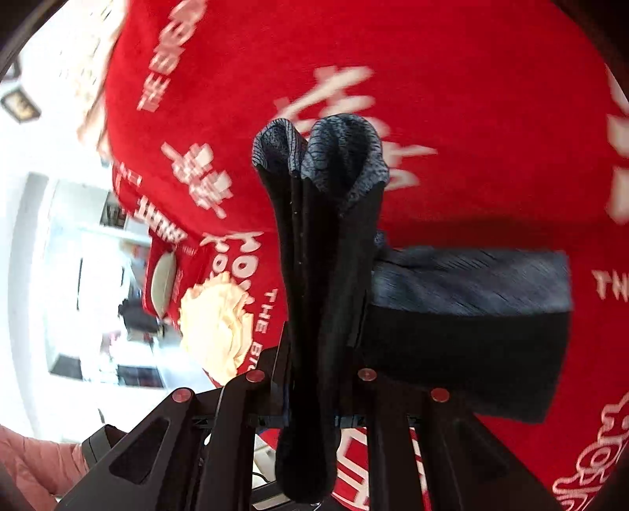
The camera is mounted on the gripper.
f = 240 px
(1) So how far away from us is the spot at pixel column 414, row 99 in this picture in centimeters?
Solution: 13.7
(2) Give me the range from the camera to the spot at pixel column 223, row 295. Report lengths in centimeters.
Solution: 65.6
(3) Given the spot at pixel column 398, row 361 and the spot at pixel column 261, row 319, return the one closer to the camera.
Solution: spot at pixel column 398, row 361
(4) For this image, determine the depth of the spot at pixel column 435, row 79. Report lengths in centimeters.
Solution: 11.2
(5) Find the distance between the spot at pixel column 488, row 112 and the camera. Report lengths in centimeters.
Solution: 10.7
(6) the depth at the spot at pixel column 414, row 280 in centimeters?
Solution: 25.8
